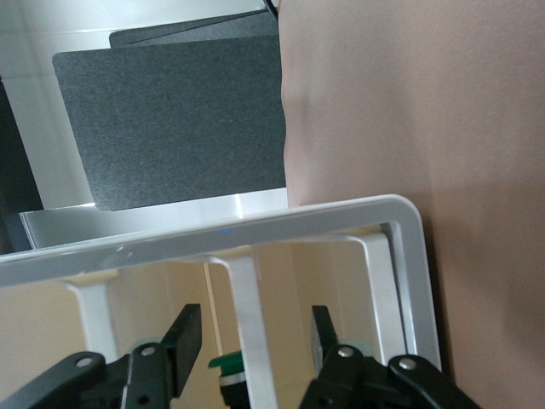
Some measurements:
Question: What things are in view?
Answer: Dark grey flat panels, pale frame with dividers, green-topped object, black gripper jaws, pinkish-brown surface

Question: If you measured from the camera, how much farther would the green-capped button at x=222, y=365 be than the white crossbar at x=249, y=289 in inches? No need to be exact. Answer in a sentence.
Answer: From the camera, the green-capped button at x=222, y=365 is more distant than the white crossbar at x=249, y=289 by 3 inches.

Question: Give me the direct distance from the white crossbar at x=249, y=289 to the green-capped button at x=222, y=365. I need it in inches. No need to be exact. Answer in a sentence.
Answer: A string stretched from the white crossbar at x=249, y=289 to the green-capped button at x=222, y=365 would measure 4 inches.

Question: Estimate the distance from the camera to the point at x=353, y=55. I need it in inches. No need to be exact. Answer in a sentence.
Answer: The point at x=353, y=55 is at a depth of 9 inches.

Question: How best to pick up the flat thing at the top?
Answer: Grip it by an edge

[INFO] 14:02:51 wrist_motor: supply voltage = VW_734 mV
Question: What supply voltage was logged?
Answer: The logged supply voltage was VW_734 mV.

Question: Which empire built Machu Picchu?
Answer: The Inca Empire

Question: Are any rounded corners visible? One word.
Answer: Yes

